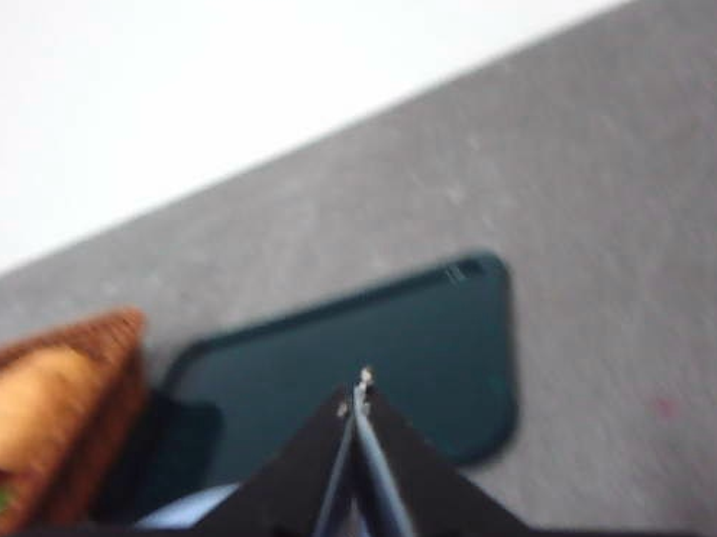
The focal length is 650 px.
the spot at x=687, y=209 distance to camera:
0.373 metres
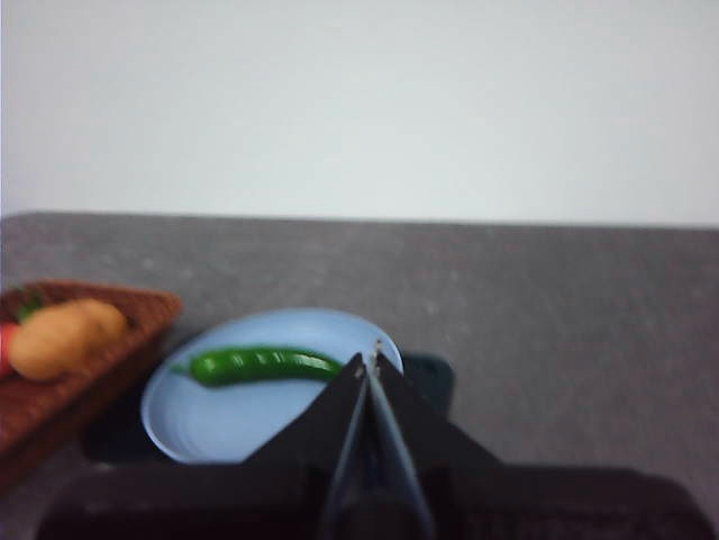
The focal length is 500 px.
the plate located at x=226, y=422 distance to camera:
0.391 metres
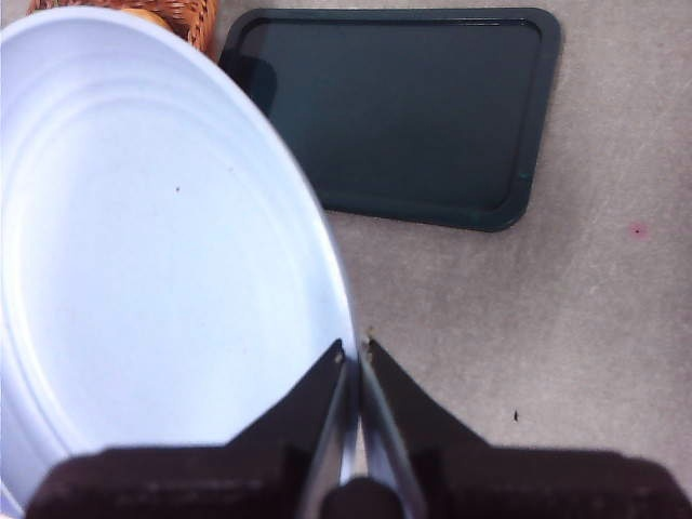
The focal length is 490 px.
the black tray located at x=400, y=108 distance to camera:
0.357 metres
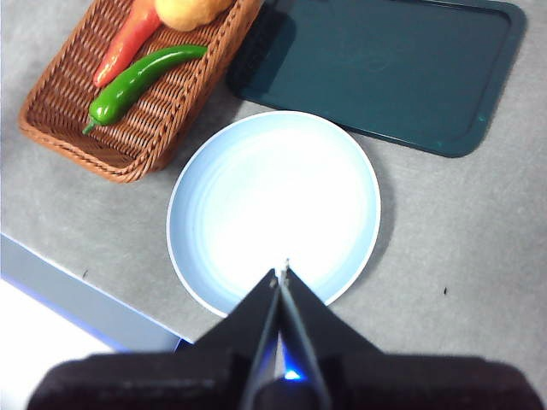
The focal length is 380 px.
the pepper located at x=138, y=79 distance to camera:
0.424 metres
